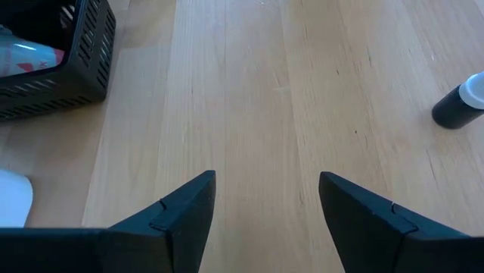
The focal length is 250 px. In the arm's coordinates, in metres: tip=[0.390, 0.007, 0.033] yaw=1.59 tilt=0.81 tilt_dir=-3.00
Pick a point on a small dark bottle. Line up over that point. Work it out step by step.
Small dark bottle: at (461, 106)
Spot straight below the gripper: (270, 200)
Error right in the picture ≈ 0.107 m
Error up in the picture ≈ 0.042 m
Picture right, in the arm's axes = (cos(yaw), sin(yaw)) = (cos(1.59), sin(1.59)) = (-0.019, 1.000)
Picture up, in the arm's axes = (-sin(yaw), cos(yaw)) = (-1.000, -0.019)
Move = error right · picture right + error up · picture up = 0.107 · (-0.019, 1.000) + 0.042 · (-1.000, -0.019) = (-0.044, 0.106) m
New position = tip + move = (0.390, 0.007) + (-0.044, 0.106) = (0.346, 0.113) m
Length of the move = √((-0.044)² + 0.106²) = 0.115 m
Lined up before moving (within 0.02 m)? 0.115 ≥ 0.02, so no
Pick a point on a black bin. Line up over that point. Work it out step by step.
Black bin: at (52, 61)
Spot straight below the gripper: (270, 200)
Error right in the picture ≈ -0.140 m
Error up in the picture ≈ 0.089 m
Picture right, in the arm's axes = (cos(yaw), sin(yaw)) = (cos(1.59), sin(1.59)) = (-0.019, 1.000)
Picture up, in the arm's axes = (-sin(yaw), cos(yaw)) = (-1.000, -0.019)
Move = error right · picture right + error up · picture up = -0.140 · (-0.019, 1.000) + 0.089 · (-1.000, -0.019) = (-0.086, -0.142) m
New position = tip + move = (0.390, 0.007) + (-0.086, -0.142) = (0.304, -0.135) m
Length of the move = √((-0.086)² + (-0.142)²) = 0.166 m
Lined up before moving (within 0.02 m)? 0.166 ≥ 0.02, so no
